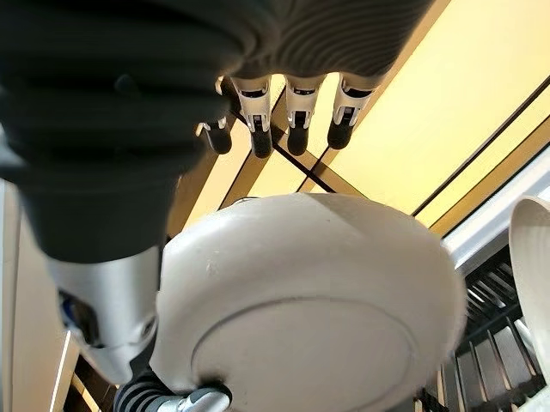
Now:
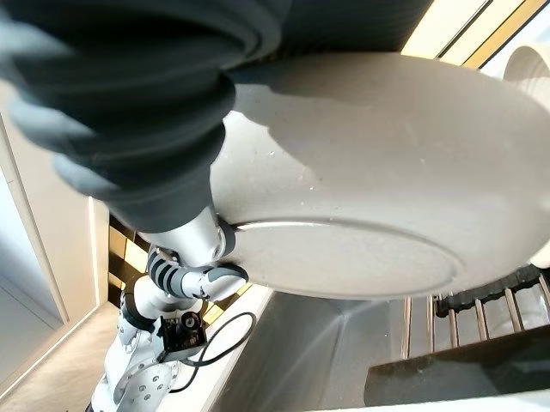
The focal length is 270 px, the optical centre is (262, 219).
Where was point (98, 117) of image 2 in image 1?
on the gripper
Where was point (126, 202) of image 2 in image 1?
on the gripper
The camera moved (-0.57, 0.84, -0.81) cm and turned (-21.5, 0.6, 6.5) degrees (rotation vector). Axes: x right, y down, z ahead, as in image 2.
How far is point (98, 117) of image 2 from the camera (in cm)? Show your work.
In image 1: it moves with the camera, so can't triangulate
Depth by eye ~ 6.2 cm
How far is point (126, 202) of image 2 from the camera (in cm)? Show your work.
In image 1: it moves with the camera, so can't triangulate
Depth by eye ~ 8.2 cm
